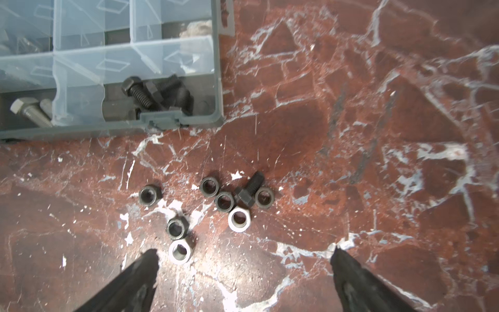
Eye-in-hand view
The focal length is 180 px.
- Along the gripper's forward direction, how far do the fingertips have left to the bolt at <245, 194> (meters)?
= 0.082
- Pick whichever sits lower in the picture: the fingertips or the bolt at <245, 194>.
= the fingertips
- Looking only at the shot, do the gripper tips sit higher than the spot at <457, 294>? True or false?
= true
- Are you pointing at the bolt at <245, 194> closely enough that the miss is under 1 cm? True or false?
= false
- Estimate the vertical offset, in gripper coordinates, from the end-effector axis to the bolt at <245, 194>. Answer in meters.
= down 0.025
